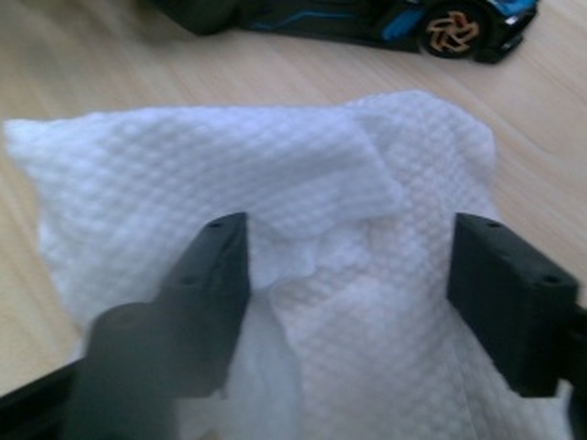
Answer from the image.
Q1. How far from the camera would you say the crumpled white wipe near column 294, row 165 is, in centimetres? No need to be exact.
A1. 10 centimetres.

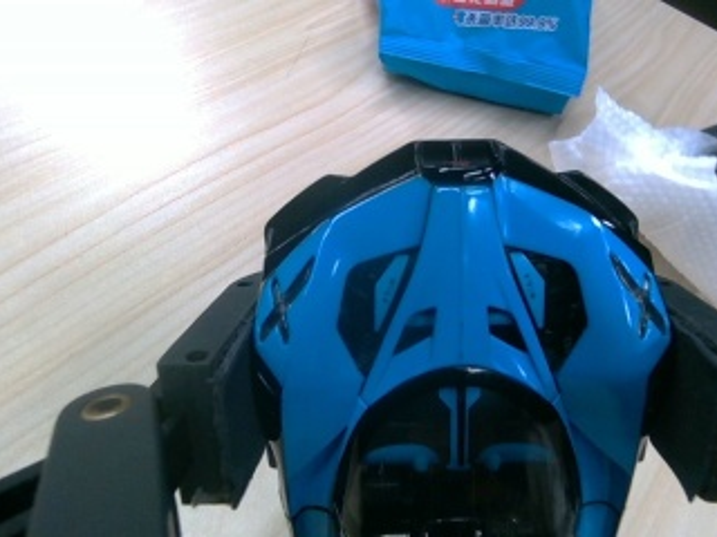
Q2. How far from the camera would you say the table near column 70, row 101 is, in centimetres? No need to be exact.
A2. 25 centimetres.

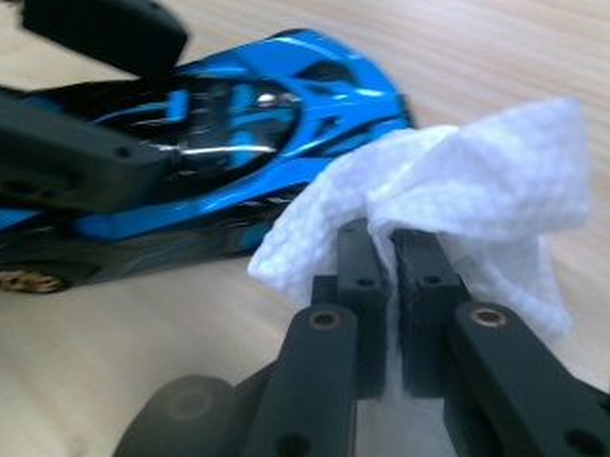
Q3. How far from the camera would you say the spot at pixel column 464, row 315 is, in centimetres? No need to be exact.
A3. 6 centimetres.

